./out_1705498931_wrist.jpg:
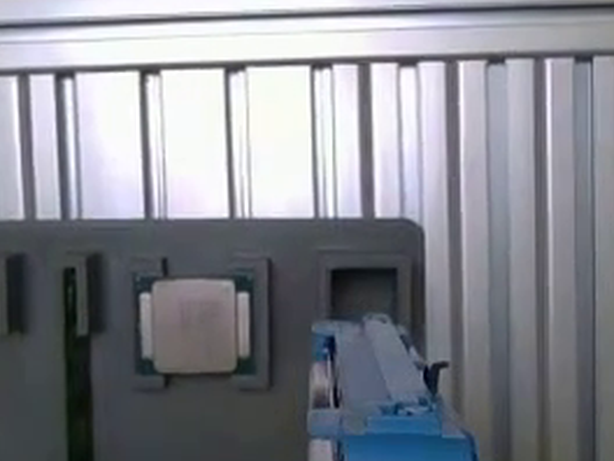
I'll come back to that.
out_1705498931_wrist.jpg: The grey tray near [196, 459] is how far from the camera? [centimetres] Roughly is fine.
42 cm
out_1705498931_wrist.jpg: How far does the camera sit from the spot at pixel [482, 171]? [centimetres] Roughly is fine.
42 cm
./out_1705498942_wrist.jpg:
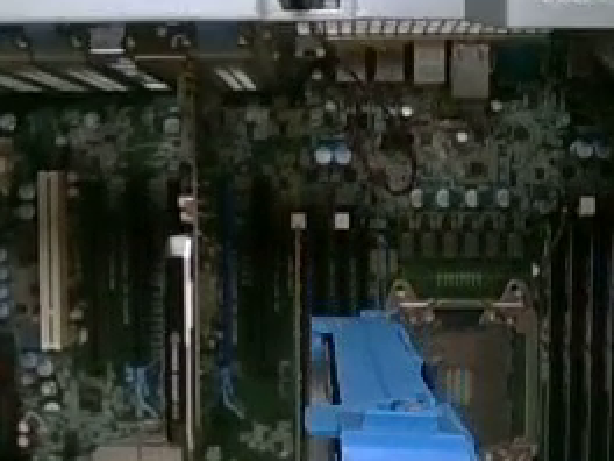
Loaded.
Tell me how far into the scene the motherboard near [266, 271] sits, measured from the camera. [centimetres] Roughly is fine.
45 cm
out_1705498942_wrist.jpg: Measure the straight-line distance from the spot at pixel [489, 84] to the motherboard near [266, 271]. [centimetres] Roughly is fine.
14 cm
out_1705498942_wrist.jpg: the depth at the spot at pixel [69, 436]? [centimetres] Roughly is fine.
45 cm
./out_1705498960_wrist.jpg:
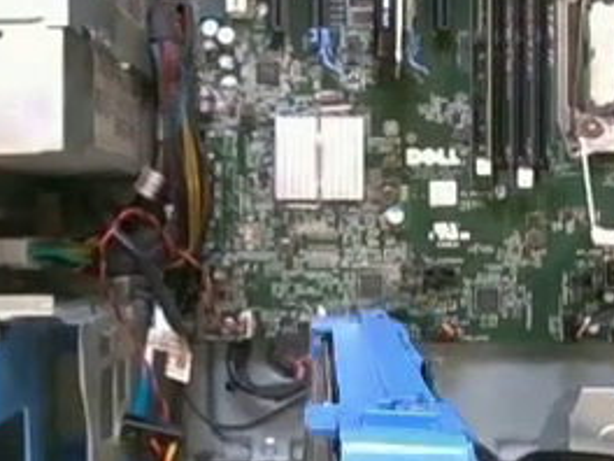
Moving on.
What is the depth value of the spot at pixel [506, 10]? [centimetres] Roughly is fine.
46 cm
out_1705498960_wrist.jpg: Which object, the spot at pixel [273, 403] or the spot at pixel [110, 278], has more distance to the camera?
the spot at pixel [273, 403]
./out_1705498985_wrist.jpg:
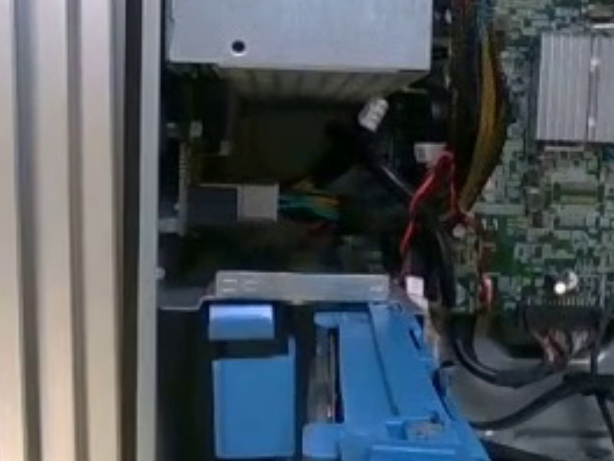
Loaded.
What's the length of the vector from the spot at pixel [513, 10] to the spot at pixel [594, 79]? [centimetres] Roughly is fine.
4 cm
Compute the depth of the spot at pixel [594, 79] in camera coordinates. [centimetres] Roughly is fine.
36 cm
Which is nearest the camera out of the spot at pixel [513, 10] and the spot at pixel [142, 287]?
the spot at pixel [142, 287]
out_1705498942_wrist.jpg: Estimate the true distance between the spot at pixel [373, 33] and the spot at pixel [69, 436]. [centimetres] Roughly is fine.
24 cm
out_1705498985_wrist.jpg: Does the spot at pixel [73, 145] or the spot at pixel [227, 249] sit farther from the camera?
the spot at pixel [73, 145]
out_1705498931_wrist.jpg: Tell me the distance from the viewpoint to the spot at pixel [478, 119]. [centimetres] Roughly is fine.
42 cm
